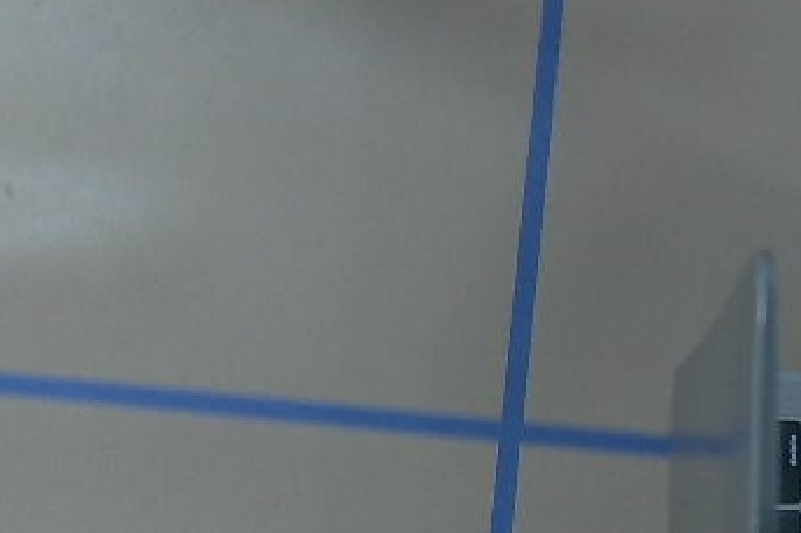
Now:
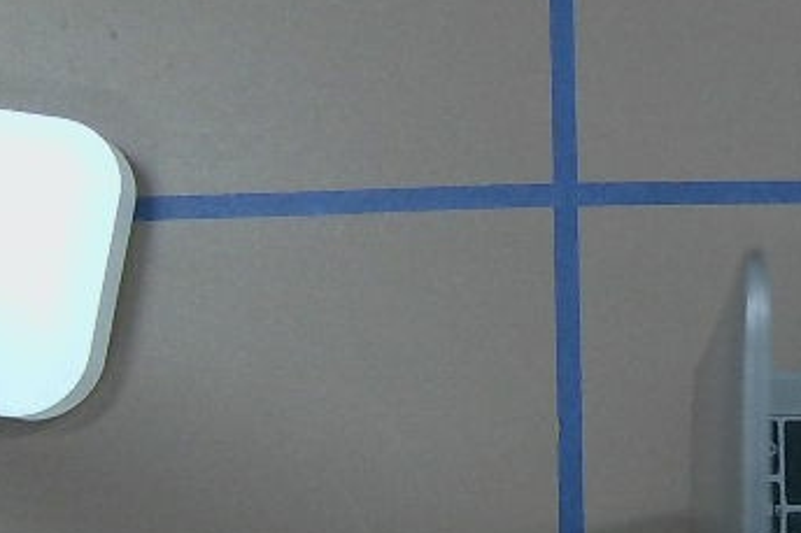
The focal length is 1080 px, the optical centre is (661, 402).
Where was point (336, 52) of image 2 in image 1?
out of view
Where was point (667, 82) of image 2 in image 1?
out of view
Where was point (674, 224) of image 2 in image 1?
out of view
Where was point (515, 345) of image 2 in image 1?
out of view
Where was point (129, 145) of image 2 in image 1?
out of view
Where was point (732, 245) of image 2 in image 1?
out of view
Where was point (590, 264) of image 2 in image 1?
out of view
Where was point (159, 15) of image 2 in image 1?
out of view
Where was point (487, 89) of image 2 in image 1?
out of view
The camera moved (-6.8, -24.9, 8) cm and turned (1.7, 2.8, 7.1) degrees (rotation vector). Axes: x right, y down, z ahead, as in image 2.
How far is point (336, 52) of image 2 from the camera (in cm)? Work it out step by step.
Match in image 1: out of view, so can't triangulate
Estimated depth ≈ 44.6 cm
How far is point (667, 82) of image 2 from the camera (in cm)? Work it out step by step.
Match in image 1: out of view, so can't triangulate
Estimated depth ≈ 44.8 cm
